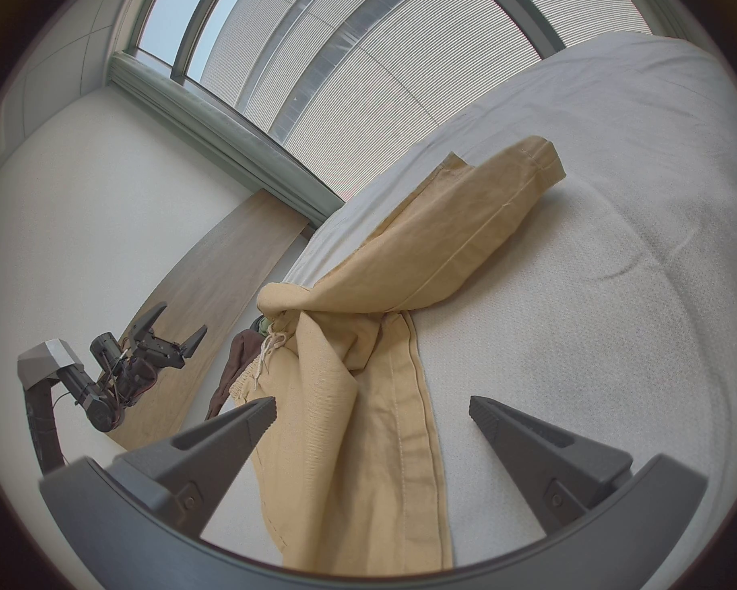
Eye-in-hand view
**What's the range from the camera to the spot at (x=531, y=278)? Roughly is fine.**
0.10 m.

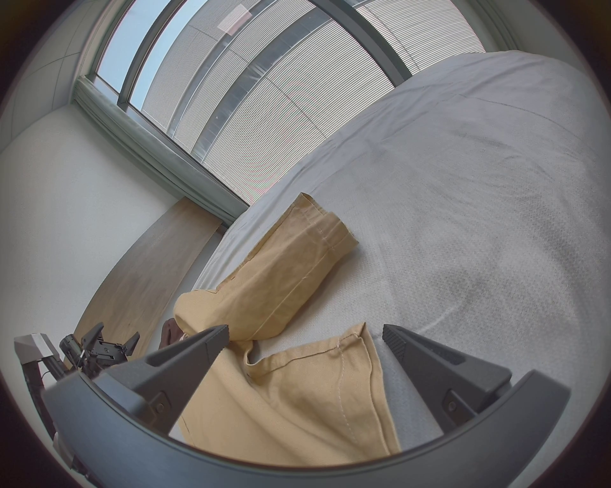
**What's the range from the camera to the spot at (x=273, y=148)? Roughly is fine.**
1.01 m.

